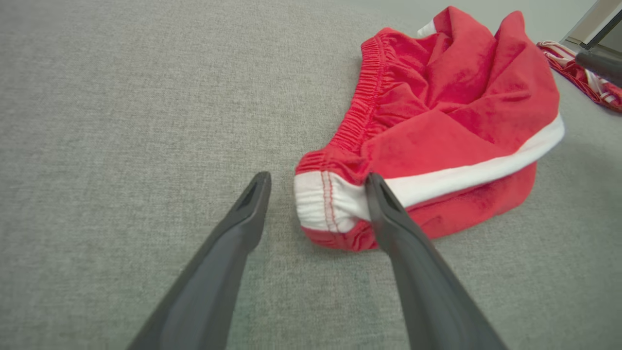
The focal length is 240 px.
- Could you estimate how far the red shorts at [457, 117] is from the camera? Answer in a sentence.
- The depth is 158 mm.
